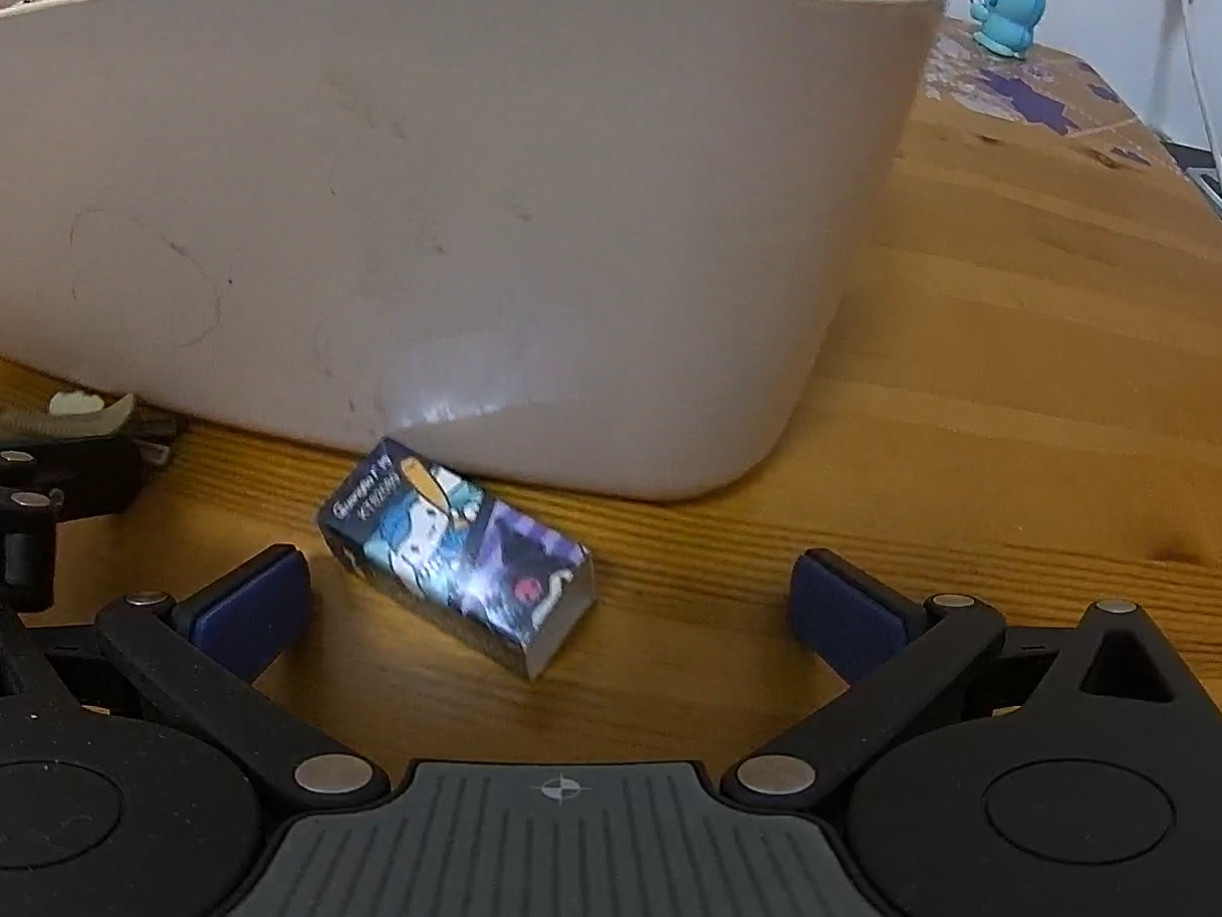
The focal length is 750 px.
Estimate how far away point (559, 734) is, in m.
0.132
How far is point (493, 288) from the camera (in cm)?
11.6
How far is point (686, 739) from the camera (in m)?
0.132
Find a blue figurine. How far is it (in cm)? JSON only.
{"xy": [1007, 10], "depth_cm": 39.8}
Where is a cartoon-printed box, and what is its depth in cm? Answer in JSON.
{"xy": [450, 549], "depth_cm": 13.5}
